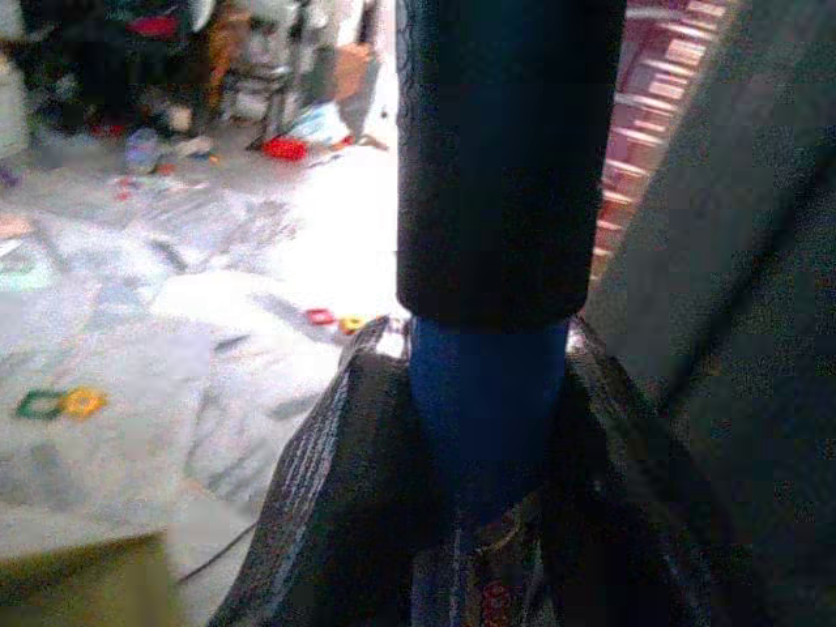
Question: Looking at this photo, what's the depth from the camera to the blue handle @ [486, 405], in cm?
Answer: 6.2 centimetres

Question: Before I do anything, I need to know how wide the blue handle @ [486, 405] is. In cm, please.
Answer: 1.6 centimetres

